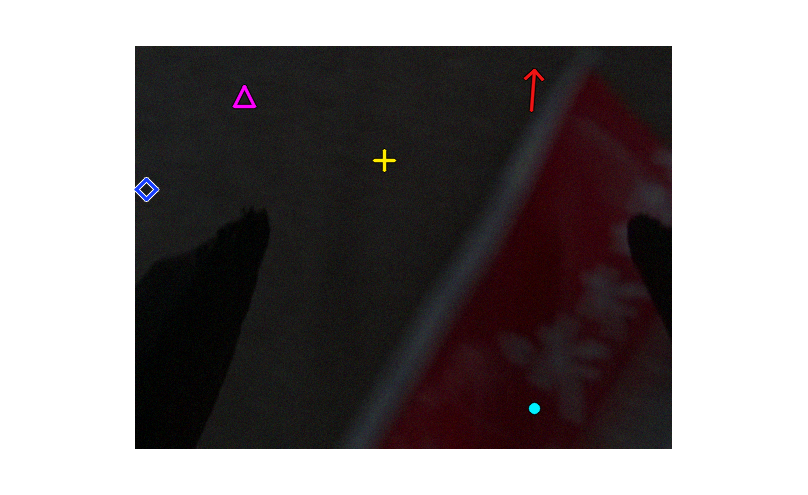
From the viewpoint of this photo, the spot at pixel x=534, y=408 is 170 millimetres away.
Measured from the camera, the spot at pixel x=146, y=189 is 206 millimetres away.
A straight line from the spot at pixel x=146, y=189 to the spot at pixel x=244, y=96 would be 55 millimetres long.
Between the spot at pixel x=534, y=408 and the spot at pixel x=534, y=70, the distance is 104 millimetres.
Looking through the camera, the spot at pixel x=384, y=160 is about 192 millimetres away.
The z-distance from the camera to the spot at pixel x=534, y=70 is 187 millimetres.
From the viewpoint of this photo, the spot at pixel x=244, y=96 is 203 millimetres away.
